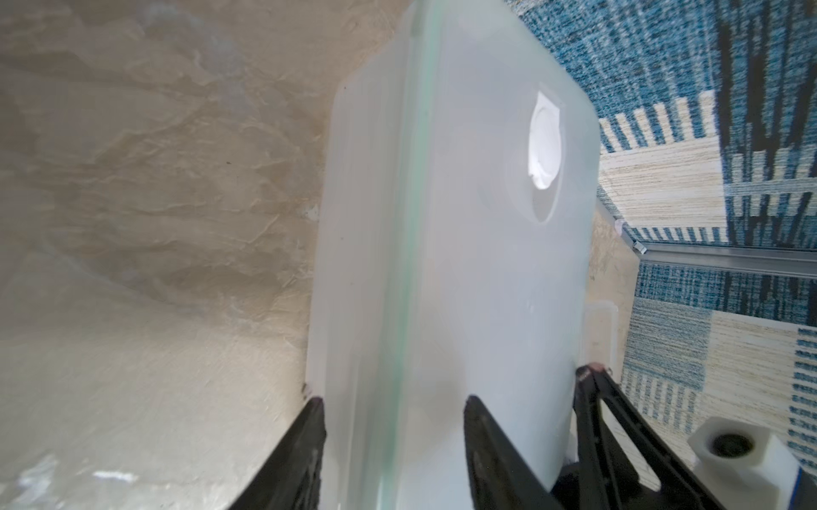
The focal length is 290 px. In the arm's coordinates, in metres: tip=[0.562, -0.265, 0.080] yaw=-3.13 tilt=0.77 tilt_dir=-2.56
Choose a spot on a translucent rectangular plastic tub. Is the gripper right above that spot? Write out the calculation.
Translucent rectangular plastic tub: at (495, 289)
Going straight down, the gripper lands at: (334, 360)
Gap right in the picture: about 0.050 m
Gap up in the picture: about 0.031 m
Picture right, in the arm's axes = (cos(yaw), sin(yaw)) = (cos(-3.13), sin(-3.13)) = (-1.000, -0.012)
Picture up, in the arm's axes = (-sin(yaw), cos(yaw)) = (0.012, -1.000)
Move = gap right * picture right + gap up * picture up = 0.050 * (-1.000, -0.012) + 0.031 * (0.012, -1.000) = (-0.050, -0.032) m
New position = tip + move = (0.562, -0.265) + (-0.050, -0.032) = (0.512, -0.297) m
Distance to move = sqrt((-0.050)^2 + (-0.032)^2) = 0.059 m
Lined up (within 0.02 m)? 0.059 >= 0.02, so no
